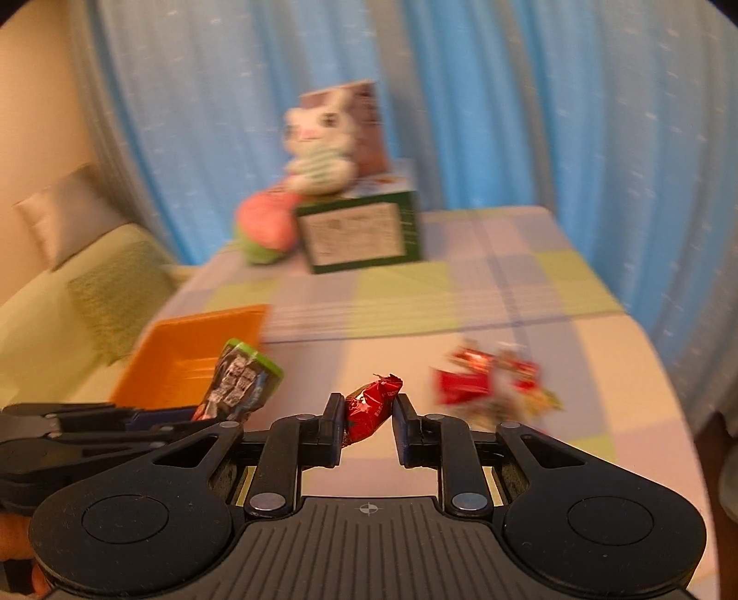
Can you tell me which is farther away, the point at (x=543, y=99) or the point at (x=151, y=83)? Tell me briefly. Probably the point at (x=151, y=83).
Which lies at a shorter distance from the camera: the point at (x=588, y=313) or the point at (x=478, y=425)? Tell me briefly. The nearer one is the point at (x=478, y=425).
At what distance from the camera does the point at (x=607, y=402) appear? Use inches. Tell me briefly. It's about 11.4 inches away.
